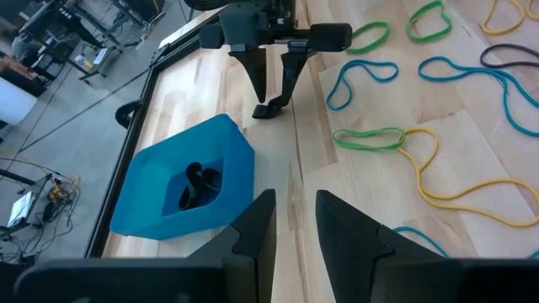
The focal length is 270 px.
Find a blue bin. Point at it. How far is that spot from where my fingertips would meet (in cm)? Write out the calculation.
Where the fingertips would meet: at (297, 201), depth ~ 11.0 cm
Blue bin: at (212, 144), depth ~ 38.5 cm
Forward = object depth - fingertip depth = 38.5 - 11.0 = 27.5 cm
Right of the fingertips ~ -9.4 cm
Down from the fingertips ~ -3.3 cm
Distance = sqrt(forward**2 + right**2 + down**2) = sqrt(27.5**2 + (-9.4)**2 + (-3.3)**2) = 29.2 cm
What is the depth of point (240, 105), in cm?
45.0
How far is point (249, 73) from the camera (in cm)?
35.9
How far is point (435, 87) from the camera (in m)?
0.285
